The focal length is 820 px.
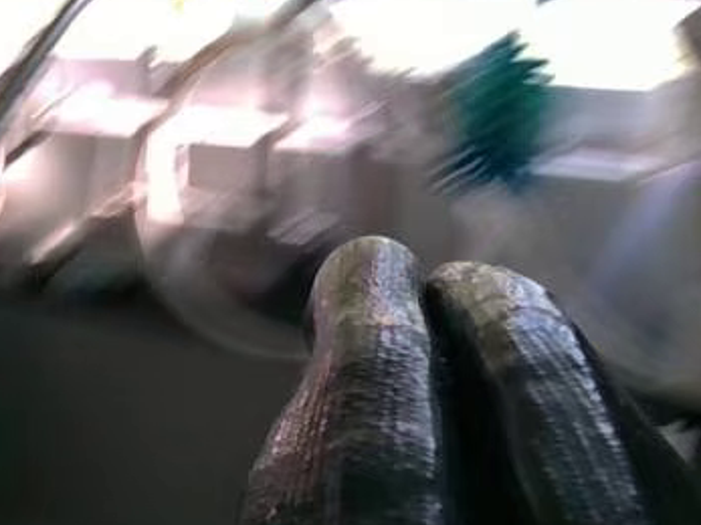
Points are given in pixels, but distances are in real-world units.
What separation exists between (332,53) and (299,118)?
4.9 cm

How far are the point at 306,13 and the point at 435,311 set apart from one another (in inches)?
19.35

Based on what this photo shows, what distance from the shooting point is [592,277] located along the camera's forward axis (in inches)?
20.42

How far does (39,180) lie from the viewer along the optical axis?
2.058 feet

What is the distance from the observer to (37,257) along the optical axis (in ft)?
2.048

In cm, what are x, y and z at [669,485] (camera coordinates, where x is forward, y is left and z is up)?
(6.1, -2.3, -1.6)

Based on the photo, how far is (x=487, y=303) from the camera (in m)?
0.079

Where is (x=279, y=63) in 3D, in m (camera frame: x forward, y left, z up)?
(0.553, 0.049, 0.136)

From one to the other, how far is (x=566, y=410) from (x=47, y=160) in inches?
24.50

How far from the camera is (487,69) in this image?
1.386 feet

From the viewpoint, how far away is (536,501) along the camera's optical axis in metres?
0.060

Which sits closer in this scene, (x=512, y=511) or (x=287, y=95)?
(x=512, y=511)

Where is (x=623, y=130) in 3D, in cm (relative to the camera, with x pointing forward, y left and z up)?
(54.9, -18.1, 8.8)

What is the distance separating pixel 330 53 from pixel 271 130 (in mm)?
67

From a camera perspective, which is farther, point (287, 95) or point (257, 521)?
point (287, 95)

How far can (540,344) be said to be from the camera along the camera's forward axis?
0.235 ft

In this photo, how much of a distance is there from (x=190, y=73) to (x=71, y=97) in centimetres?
11.5

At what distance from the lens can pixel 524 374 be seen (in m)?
0.068

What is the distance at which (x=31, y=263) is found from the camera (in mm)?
623

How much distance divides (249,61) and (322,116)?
0.064 metres
